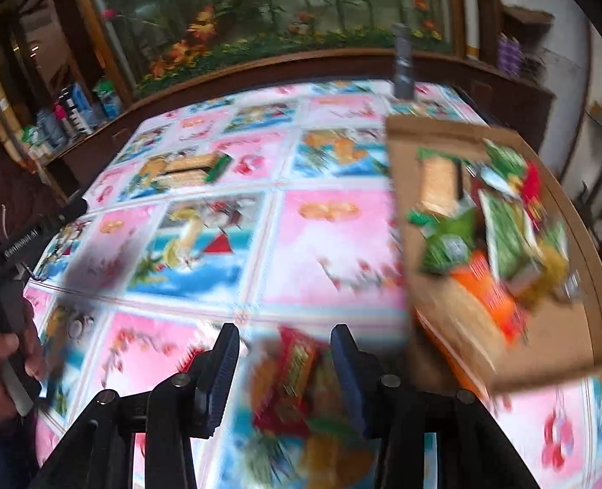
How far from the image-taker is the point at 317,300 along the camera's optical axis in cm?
18.0

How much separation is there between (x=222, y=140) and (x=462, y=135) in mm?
350

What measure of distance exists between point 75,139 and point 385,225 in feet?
5.968

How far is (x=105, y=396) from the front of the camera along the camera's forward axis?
0.055m

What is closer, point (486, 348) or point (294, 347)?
point (486, 348)

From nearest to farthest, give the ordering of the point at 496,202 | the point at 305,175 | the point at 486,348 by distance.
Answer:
the point at 486,348 < the point at 496,202 < the point at 305,175

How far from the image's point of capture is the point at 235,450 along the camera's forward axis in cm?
11.7

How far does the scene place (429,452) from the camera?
10.0cm

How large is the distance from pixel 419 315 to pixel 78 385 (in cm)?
28.4

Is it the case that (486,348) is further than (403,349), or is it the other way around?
(403,349)

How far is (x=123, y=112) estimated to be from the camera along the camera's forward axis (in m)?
1.083

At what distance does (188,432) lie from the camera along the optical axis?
56mm

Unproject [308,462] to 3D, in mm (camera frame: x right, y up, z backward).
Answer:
(7, -122, -109)

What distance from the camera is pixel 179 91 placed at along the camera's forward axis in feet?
3.492

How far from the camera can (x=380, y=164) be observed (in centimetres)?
27.6

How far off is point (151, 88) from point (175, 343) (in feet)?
4.918

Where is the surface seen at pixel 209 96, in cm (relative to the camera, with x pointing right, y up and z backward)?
(-44.7, 76.3, -111.8)
